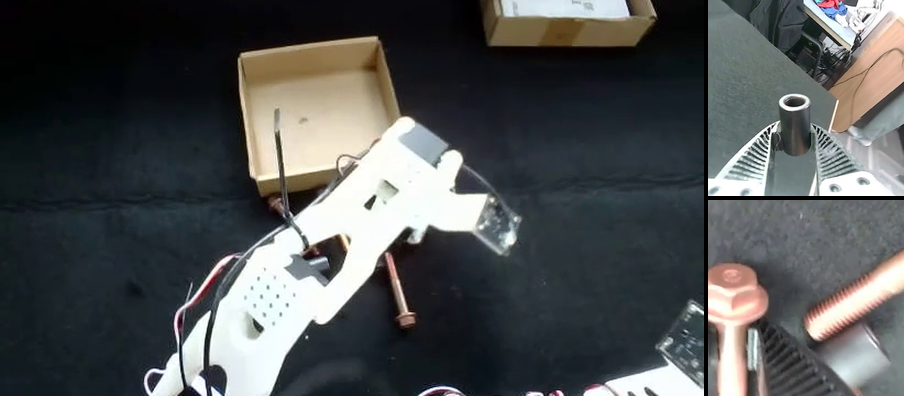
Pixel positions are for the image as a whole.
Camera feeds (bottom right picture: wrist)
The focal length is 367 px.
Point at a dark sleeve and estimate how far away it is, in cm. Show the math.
Position in the image: (853, 354)
Opposite edges: (838, 333), (869, 379)
Apparent span = sqrt((869 - 838)^2 + (379 - 333)^2) = 55 px
Actual span ≈ 2.0 cm
Depth = focal length * actual span / apparent span = 367 * 2.0 / 55 = 13.3 cm
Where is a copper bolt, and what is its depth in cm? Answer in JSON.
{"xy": [731, 301], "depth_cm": 11.2}
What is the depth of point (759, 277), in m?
0.137
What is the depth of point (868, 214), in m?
0.127
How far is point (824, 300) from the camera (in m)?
0.142
